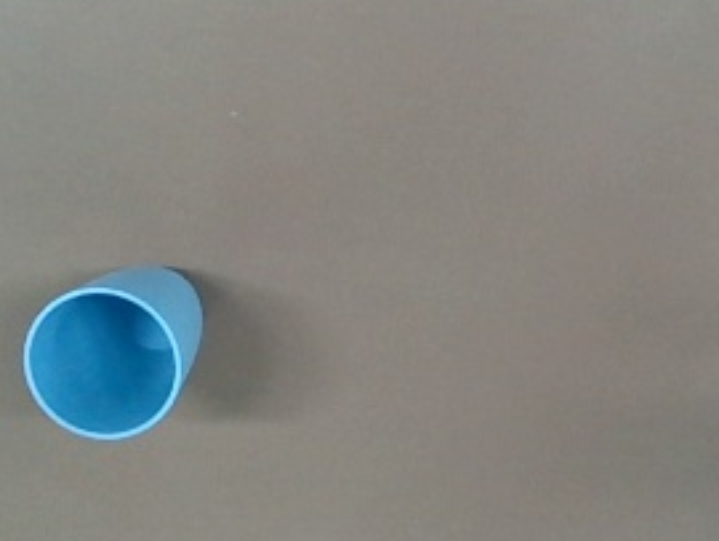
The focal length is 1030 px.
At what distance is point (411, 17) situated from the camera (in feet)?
1.899

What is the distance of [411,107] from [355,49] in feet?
0.151

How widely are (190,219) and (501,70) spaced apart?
20.1 cm

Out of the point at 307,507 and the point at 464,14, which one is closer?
the point at 464,14

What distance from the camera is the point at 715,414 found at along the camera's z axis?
62.1cm

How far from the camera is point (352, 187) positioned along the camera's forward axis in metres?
0.603

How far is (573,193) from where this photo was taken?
1.954ft

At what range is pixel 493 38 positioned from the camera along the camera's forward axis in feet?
1.898

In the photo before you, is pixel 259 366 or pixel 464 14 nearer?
pixel 464 14

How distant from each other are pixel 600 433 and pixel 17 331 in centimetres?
35.8

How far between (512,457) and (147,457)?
0.224 metres

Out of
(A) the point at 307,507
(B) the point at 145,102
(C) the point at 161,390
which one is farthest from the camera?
(A) the point at 307,507

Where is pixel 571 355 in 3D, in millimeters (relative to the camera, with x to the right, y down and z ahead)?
(128, 51, 618)

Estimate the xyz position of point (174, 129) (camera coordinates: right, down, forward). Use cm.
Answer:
(-10.6, -8.2, 60.2)

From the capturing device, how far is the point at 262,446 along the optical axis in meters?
0.643

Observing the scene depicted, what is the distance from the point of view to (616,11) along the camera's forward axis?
1.872ft

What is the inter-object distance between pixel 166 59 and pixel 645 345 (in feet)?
1.076

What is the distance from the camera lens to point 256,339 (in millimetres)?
627

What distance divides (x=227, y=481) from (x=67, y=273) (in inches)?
6.29

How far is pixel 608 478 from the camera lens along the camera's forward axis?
0.634 m

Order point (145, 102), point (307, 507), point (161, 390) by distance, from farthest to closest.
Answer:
point (307, 507) > point (145, 102) > point (161, 390)

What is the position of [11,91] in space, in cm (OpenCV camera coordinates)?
(-20.0, -10.4, 60.3)
